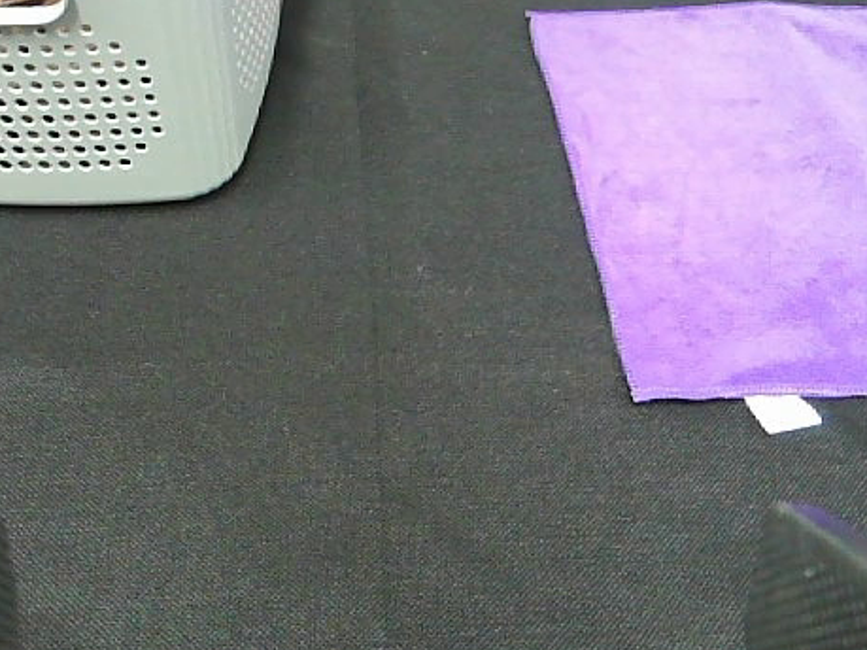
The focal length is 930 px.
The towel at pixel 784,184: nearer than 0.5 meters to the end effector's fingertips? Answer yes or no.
Yes.
